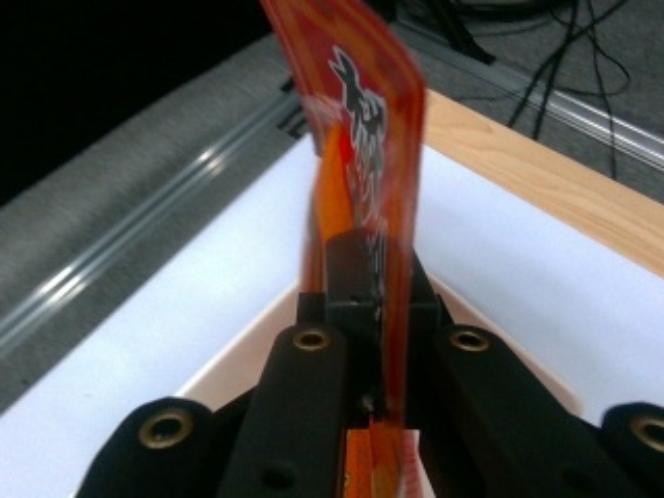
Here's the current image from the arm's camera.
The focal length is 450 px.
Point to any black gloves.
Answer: I don't see the black gloves anywhere in the frame.
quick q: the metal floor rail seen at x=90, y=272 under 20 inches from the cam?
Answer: No.
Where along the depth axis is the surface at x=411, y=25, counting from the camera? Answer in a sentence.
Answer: The surface at x=411, y=25 is at a depth of 52.2 inches.
